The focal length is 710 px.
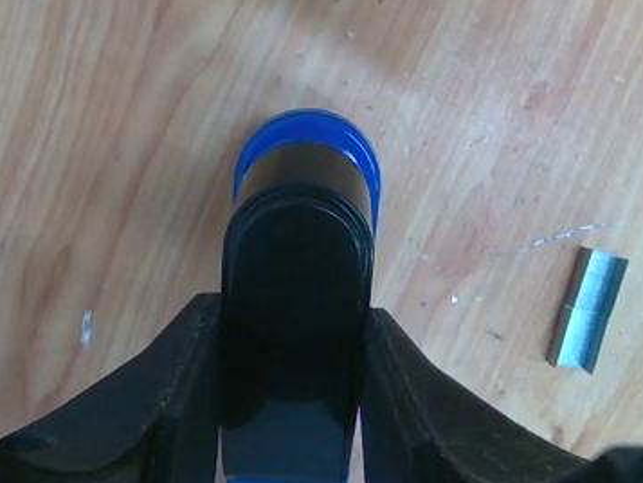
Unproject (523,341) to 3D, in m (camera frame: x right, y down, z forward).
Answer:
(0.061, 0.030, 0.216)

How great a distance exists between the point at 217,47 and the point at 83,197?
0.054 meters

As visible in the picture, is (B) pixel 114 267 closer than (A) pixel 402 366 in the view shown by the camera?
No

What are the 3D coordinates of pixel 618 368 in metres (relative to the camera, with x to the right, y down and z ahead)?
(0.093, 0.040, 0.224)

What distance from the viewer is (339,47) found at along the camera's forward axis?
19.3 cm

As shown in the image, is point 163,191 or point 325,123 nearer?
point 325,123

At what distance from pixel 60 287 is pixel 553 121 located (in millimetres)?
148

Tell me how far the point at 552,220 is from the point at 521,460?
15.1 centimetres

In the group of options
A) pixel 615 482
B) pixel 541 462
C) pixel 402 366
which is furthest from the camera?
pixel 402 366

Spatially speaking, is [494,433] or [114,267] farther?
[114,267]

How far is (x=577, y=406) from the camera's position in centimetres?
22.3

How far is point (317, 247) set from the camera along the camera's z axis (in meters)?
0.121

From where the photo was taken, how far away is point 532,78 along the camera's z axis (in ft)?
0.671

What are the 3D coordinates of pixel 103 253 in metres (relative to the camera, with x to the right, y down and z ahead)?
(-0.060, 0.003, 0.190)

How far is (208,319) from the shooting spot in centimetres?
12.8

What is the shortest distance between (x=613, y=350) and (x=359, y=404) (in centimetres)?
12.0

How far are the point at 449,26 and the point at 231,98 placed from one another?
0.065 metres

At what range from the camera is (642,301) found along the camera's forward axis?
22.2 centimetres

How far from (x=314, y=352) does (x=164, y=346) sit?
1.15 inches

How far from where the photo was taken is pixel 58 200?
186 mm

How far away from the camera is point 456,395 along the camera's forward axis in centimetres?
9.6

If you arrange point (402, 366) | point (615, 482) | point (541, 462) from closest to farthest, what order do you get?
point (615, 482) < point (541, 462) < point (402, 366)

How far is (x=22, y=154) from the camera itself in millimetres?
183
